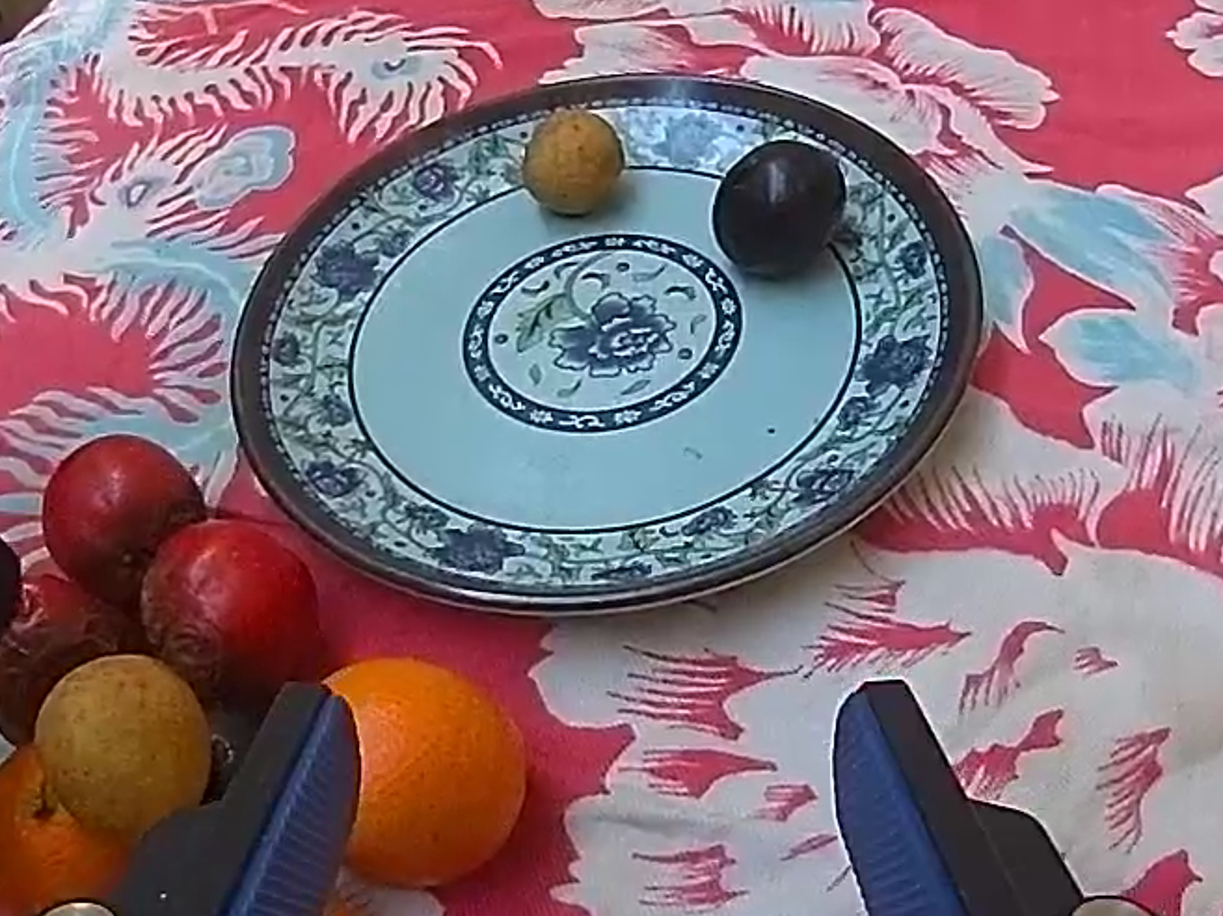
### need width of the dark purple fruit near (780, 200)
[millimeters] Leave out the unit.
26

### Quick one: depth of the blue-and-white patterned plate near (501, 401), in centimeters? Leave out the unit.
22.3

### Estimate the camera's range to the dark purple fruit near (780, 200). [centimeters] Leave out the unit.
22.1

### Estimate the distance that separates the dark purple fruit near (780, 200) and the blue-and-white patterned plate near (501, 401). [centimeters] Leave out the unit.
6.7

